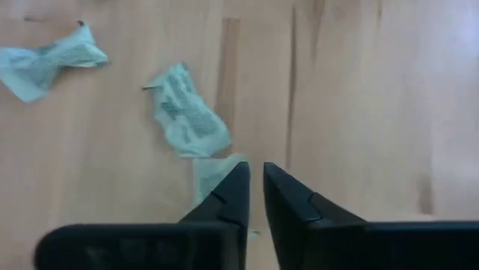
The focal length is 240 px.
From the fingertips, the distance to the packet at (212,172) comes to 3.7 cm.
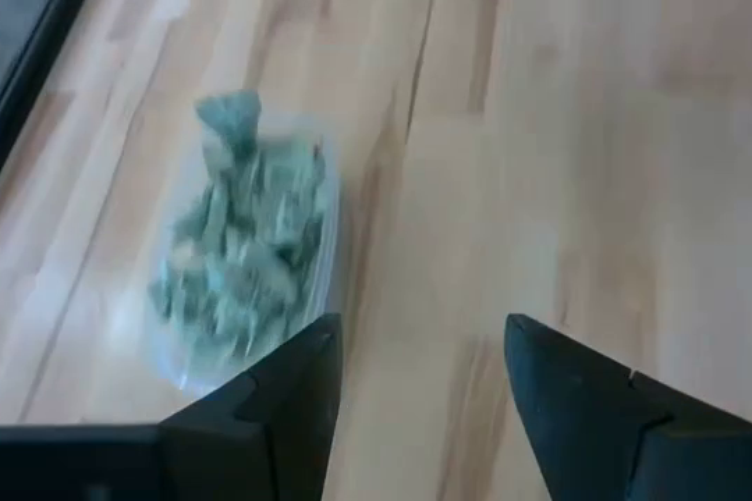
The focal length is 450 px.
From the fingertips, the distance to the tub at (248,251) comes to 12.8 cm.
